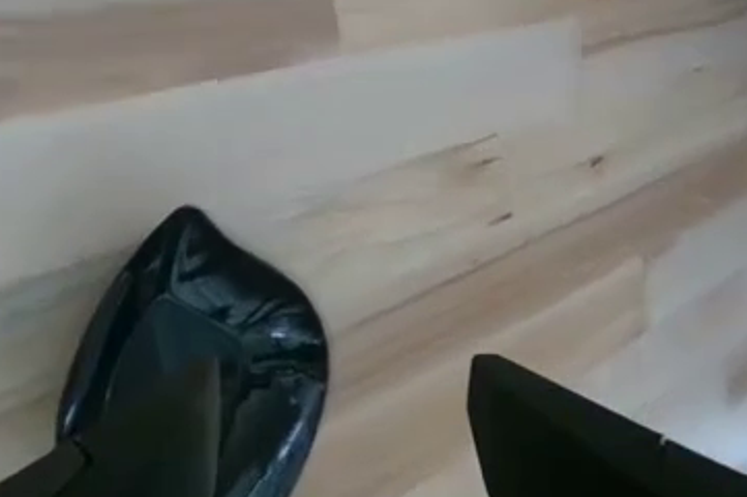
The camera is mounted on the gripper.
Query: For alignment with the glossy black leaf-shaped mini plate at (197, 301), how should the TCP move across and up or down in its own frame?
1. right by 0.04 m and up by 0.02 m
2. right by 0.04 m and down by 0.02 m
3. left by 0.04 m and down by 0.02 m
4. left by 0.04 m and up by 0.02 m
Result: 3
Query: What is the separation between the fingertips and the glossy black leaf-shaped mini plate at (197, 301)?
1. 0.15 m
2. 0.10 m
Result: 2
